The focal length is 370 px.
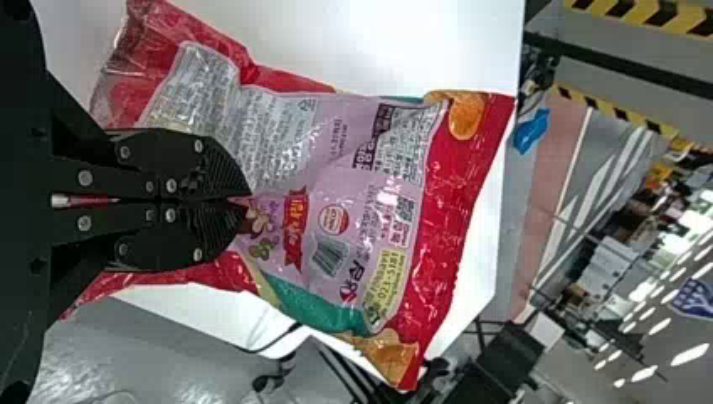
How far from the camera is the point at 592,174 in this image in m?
5.288

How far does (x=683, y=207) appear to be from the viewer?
8.532 meters

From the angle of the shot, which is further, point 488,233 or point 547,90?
point 547,90

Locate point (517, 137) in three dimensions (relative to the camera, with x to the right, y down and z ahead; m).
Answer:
(1.154, -0.455, 2.617)

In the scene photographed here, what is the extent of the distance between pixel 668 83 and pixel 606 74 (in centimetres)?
110.5

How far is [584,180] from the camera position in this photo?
5143 millimetres

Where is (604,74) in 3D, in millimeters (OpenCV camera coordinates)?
(1482, -751, 2161)

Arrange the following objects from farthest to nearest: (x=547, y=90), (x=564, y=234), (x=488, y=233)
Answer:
(x=564, y=234), (x=547, y=90), (x=488, y=233)

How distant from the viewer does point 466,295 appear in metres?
1.352

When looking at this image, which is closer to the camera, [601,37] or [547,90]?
[601,37]

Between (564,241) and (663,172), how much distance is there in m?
3.976

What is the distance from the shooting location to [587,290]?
8977 mm

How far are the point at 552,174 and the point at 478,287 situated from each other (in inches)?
120.89

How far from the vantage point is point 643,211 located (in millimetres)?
9058

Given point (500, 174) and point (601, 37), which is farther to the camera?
point (601, 37)

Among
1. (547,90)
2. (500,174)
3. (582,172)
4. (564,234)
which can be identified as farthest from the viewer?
(564,234)

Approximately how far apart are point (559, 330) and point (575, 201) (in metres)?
3.507

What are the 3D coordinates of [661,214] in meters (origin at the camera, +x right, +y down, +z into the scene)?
(7.467, 0.351, 8.842)

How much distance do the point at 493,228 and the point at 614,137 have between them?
5021 mm

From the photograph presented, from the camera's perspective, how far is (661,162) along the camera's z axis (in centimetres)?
837.4

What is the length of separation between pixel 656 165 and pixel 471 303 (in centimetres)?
962.6

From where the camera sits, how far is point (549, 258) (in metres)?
6.558

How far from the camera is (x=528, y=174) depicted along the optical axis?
338.2 centimetres
